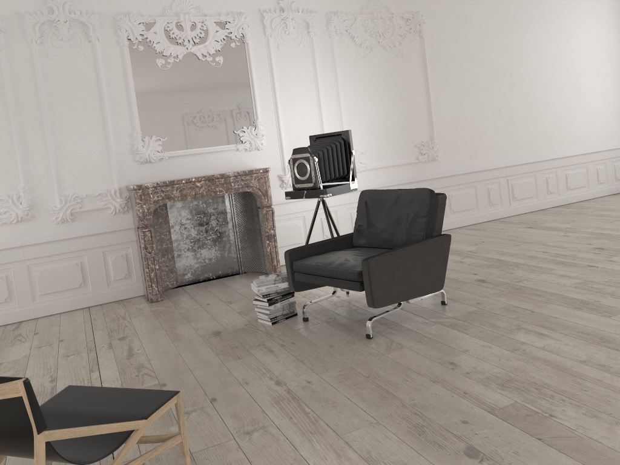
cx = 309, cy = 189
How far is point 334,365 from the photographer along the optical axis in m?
3.40

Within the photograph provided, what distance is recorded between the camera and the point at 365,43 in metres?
7.07

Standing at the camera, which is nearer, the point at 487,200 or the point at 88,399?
the point at 88,399

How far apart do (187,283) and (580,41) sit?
287 inches

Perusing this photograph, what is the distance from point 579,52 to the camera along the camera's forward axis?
876 cm

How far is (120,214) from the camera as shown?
231 inches

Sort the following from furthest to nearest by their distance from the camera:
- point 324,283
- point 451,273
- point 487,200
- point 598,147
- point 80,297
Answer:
point 598,147, point 487,200, point 80,297, point 451,273, point 324,283

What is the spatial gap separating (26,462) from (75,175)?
11.6 feet

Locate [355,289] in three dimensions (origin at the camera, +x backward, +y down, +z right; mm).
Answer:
(-3766, 700, 317)

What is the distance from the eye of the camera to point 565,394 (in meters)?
2.68

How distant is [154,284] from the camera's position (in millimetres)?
5589

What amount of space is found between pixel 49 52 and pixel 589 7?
8.18 m

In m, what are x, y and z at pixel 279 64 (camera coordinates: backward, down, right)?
(-6.61, -1.55, -0.38)

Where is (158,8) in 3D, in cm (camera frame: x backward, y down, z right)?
(-601, -204, -170)

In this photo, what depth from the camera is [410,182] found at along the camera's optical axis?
7383mm

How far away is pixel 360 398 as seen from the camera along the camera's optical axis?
2.91m

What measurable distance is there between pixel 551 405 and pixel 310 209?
14.5 feet

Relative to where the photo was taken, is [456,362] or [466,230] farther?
[466,230]

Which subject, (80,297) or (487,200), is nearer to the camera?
(80,297)

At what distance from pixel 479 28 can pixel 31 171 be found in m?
6.26

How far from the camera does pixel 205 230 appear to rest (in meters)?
6.37

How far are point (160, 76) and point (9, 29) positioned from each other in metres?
1.53

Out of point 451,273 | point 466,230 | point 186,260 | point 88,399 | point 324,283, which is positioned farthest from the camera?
point 466,230
